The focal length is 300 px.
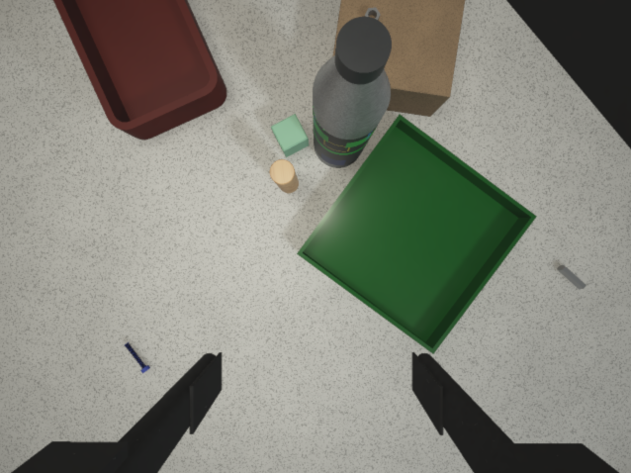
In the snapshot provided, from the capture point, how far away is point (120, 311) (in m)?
0.35

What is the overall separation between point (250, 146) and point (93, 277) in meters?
0.24

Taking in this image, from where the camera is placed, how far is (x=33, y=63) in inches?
13.42

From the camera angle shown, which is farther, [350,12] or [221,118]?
[221,118]

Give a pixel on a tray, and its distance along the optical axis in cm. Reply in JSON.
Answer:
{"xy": [416, 234], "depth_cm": 34.2}

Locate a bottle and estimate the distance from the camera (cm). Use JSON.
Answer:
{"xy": [351, 92], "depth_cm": 18.4}

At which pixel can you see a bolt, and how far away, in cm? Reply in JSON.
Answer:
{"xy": [136, 358], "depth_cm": 34.1}

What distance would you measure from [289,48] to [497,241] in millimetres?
326

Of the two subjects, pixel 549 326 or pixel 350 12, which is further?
pixel 549 326

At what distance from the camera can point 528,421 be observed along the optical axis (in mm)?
350

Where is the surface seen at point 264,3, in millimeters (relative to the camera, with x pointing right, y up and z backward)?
(-58, 265, -339)

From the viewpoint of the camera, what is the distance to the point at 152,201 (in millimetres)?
344

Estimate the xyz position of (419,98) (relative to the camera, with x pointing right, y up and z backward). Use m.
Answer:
(0.106, 0.140, -0.302)

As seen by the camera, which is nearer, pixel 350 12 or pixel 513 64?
pixel 350 12

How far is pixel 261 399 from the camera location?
13.75 inches

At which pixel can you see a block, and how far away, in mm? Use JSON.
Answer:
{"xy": [290, 135], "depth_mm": 313}

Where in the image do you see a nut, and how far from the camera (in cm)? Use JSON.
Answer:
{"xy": [373, 13], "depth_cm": 28.5}

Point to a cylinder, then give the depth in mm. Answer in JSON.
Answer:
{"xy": [284, 175], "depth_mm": 275}

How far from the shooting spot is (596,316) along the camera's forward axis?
34.7 cm

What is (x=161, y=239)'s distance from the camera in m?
0.34

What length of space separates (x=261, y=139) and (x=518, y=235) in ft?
0.99

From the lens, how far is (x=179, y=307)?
34.7cm

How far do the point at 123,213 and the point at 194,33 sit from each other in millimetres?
210
